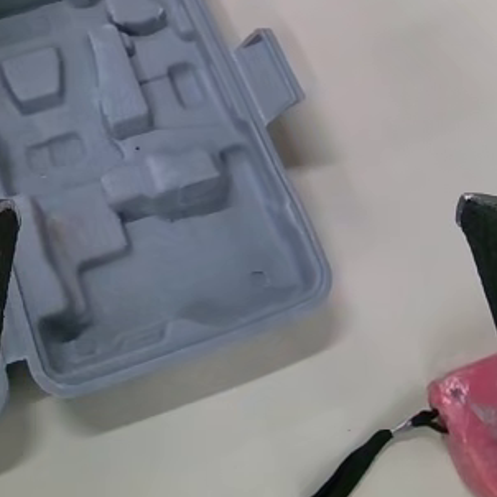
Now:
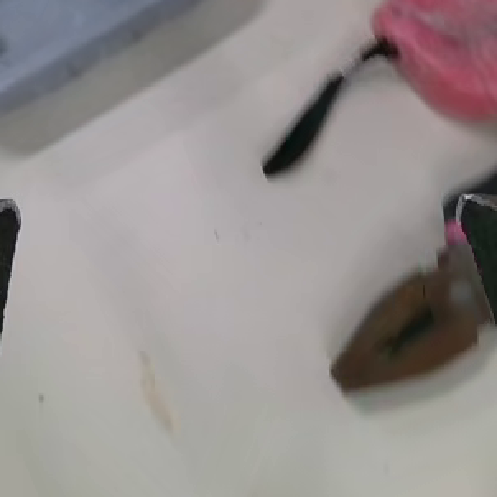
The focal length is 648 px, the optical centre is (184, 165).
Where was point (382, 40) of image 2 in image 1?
[436, 415]
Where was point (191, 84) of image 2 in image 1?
[254, 406]
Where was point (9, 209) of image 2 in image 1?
on the gripper
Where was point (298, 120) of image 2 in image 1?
[341, 472]
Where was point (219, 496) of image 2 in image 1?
out of view
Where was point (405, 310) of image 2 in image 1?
out of view
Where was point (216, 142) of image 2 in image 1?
[263, 473]
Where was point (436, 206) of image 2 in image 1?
out of view
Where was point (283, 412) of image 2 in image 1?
out of view
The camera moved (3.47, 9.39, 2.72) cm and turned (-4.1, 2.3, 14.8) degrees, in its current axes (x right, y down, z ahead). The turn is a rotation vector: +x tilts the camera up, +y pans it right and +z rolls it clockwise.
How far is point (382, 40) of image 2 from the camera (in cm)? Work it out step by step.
Same point in image 1: (436, 415)
Lens distortion: small
Corrected for the turn = (436, 415) rotated by (4.1, -2.3, -14.8) degrees = (449, 294)
Disparity in y = 294 - 40 = 254 px
Pixels from centre = 294 - 165 = 129 px
Depth = (focal length * move down - pixels from centre * move ahead) / disparity = (648 * 9.39 - 129 * 2.72) / 254 = (6084.72 - 350.88) / 254 = 5733.84 / 254 = 22.6 cm
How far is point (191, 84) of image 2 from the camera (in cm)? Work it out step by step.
Same point in image 1: (254, 406)
Lens distortion: small
Corrected for the turn = (254, 406) rotated by (4.1, -2.3, -14.8) degrees = (278, 332)
Disparity in y = 332 - 84 = 248 px
Pixels from centre = 332 - 165 = 167 px
Depth = (focal length * move down - pixels from centre * move ahead) / disparity = (648 * 9.39 - 167 * 2.72) / 248 = (6084.72 - 454.24) / 248 = 5630.48 / 248 = 22.7 cm
